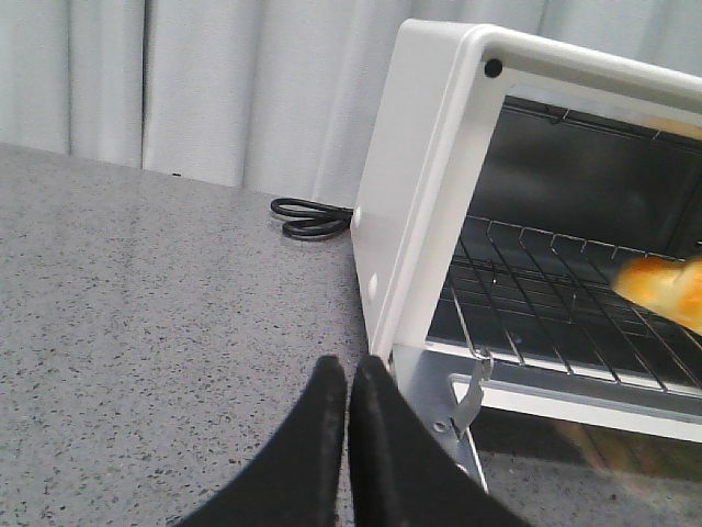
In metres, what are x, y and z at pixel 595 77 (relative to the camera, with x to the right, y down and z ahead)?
(0.105, -0.071, 0.235)

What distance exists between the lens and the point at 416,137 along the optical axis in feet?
0.915

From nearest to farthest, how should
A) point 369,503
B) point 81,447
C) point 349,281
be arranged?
point 369,503
point 81,447
point 349,281

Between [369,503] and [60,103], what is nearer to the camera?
[369,503]

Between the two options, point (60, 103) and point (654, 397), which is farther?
point (60, 103)

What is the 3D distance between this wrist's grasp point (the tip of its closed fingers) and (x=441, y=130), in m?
0.154

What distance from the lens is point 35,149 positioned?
0.573 metres

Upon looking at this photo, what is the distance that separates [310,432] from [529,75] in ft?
0.668

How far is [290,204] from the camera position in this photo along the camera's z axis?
55.7 centimetres

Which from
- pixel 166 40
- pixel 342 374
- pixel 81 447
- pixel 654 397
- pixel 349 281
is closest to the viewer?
pixel 342 374

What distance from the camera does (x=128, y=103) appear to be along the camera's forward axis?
56.0 cm

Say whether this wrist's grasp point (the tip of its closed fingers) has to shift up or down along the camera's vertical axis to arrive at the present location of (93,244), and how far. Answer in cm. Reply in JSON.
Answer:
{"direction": "up", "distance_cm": 3.1}

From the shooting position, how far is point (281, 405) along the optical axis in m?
0.293

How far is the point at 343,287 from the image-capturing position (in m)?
0.437

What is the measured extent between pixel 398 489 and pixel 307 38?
552mm

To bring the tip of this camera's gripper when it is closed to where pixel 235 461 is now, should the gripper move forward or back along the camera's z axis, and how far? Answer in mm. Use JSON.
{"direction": "forward", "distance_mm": 136}

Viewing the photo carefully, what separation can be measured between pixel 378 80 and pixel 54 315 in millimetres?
380

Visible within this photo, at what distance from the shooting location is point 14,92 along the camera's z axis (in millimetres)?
551

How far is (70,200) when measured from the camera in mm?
476

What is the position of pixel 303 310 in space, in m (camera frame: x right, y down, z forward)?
(-0.035, 0.049, 0.389)

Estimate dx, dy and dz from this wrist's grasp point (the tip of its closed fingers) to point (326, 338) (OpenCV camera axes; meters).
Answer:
(-0.017, 0.032, 0.245)

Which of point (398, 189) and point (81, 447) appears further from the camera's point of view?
point (398, 189)

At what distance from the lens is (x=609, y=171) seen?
0.481 metres

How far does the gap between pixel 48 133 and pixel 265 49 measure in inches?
9.55

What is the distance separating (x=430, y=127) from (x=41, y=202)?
0.365 metres

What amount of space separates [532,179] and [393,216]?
0.232m

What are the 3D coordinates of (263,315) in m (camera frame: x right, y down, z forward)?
(-0.060, 0.051, 0.372)
